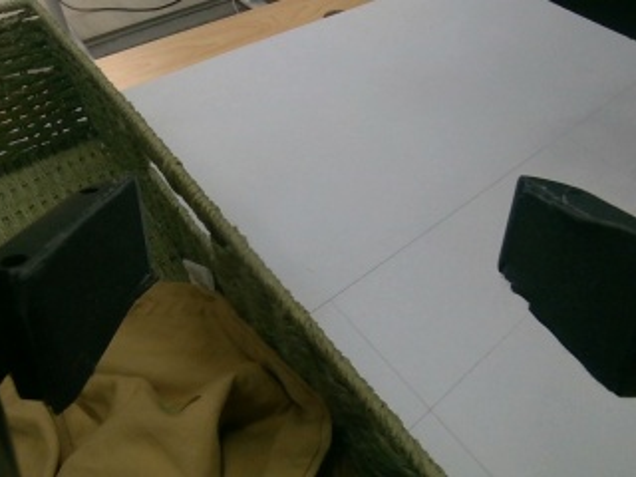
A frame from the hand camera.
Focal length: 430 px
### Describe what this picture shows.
Two dark gripper fingers are held over a white tabletop and a green woven basket with a tan cloth inside.

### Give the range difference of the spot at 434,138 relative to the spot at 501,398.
14.1 centimeters

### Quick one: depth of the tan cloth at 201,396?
18.2 centimeters

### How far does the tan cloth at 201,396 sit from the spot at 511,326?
21.7 centimeters

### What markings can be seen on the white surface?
Thin, straight grey lines cross it, some of them meeting at corners.

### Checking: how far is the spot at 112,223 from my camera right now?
8.2 centimeters

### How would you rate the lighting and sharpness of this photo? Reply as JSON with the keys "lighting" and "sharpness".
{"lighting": "dim and fairly even", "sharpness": "slightly soft"}

